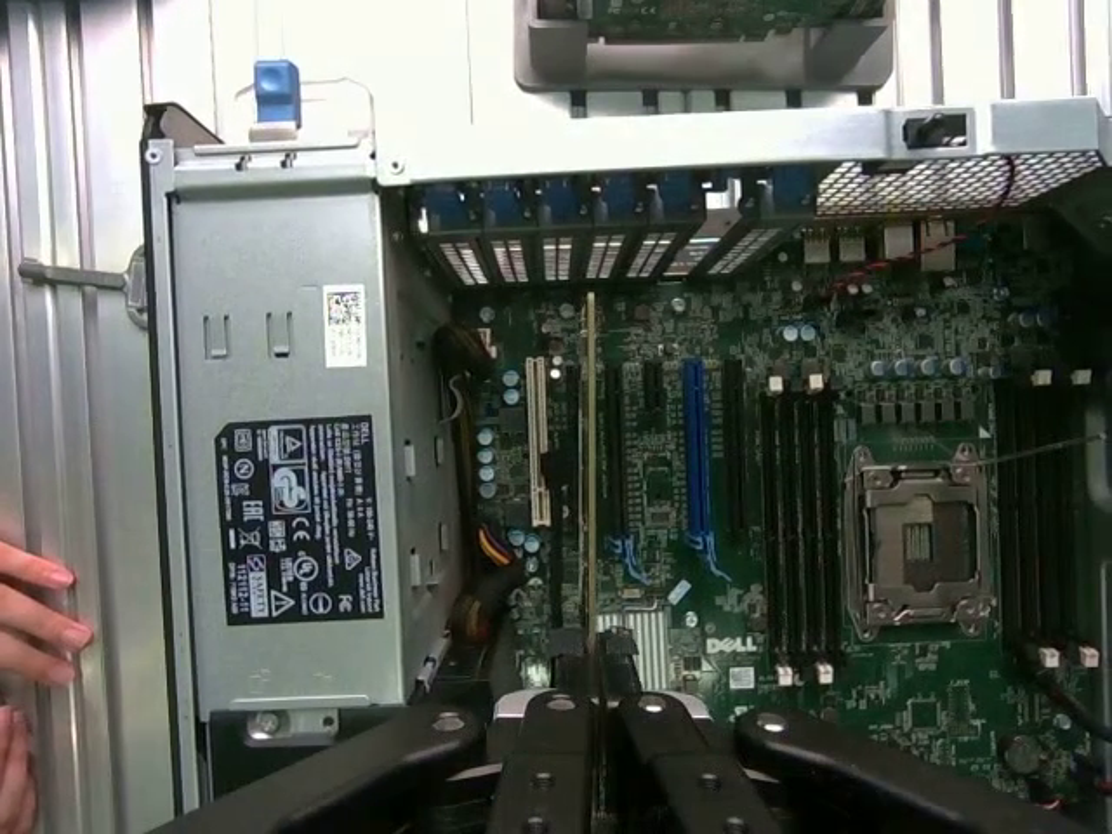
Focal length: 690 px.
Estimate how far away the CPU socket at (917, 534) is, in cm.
36.2
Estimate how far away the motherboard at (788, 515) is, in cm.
36.5
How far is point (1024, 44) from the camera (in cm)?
37.5
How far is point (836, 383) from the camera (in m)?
0.343
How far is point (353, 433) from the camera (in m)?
0.216
